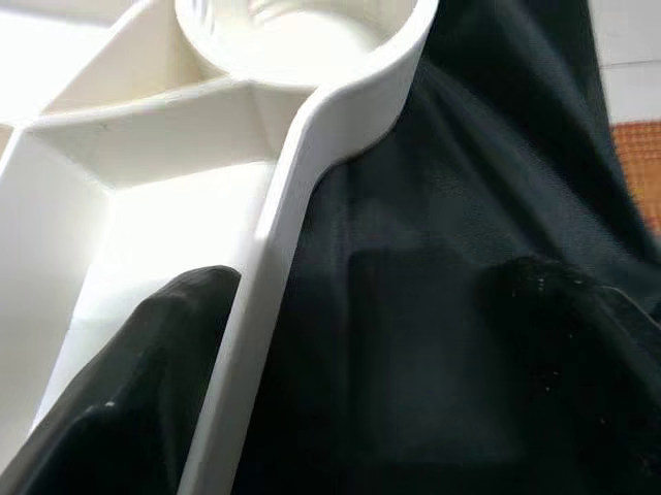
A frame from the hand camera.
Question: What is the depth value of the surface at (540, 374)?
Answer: 8.2 cm

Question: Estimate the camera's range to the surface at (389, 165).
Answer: 11.5 cm

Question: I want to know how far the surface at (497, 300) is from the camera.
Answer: 9.9 cm

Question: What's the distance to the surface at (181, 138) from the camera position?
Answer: 10.6 cm

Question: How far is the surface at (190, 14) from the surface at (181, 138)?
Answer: 2.9 cm

